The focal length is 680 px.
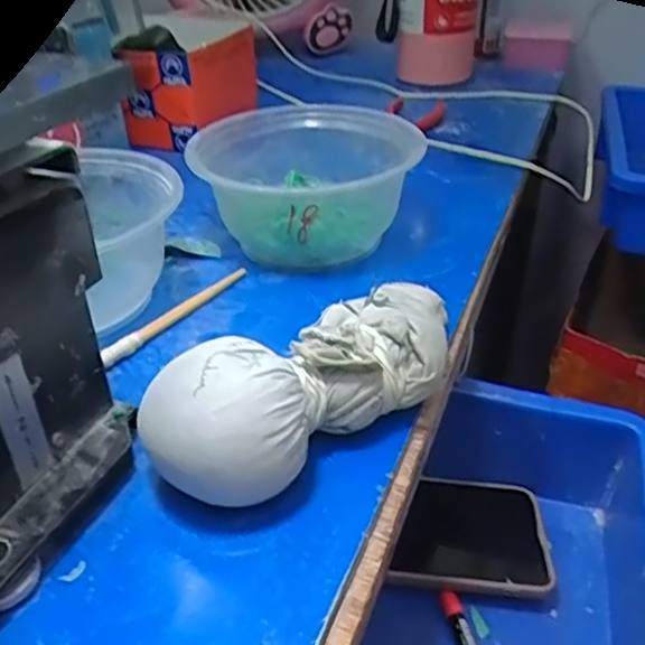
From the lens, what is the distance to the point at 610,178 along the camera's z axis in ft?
1.854

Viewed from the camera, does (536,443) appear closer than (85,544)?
No

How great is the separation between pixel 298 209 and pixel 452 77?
421 mm

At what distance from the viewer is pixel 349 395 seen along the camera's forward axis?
0.260m

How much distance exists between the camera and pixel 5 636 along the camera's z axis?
21.1 cm

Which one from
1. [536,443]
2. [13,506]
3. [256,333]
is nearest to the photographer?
[13,506]

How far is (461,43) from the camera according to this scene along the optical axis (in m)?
0.683

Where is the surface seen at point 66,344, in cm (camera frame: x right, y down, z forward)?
(-9.1, 0.8, 24.1)

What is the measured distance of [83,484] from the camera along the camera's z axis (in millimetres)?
242

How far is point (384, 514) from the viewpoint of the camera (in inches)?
9.93

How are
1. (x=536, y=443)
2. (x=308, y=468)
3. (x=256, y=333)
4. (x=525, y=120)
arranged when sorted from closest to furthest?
(x=308, y=468) → (x=256, y=333) → (x=536, y=443) → (x=525, y=120)

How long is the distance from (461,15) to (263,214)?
392 mm

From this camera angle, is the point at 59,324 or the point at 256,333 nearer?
the point at 59,324

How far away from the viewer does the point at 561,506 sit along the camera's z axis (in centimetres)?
41.7

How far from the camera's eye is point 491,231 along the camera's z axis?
42.0cm

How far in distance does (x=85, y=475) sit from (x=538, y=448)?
26.8 cm

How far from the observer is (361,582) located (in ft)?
0.749

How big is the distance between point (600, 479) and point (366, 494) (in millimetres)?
209

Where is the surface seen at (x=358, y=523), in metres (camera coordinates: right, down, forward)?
(0.013, 0.072, 0.243)

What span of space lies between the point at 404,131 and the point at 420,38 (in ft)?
0.946

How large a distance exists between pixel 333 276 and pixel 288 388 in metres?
0.155

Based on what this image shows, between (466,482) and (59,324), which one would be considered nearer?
(59,324)

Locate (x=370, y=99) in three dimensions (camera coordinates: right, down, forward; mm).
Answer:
(47, -223, 675)
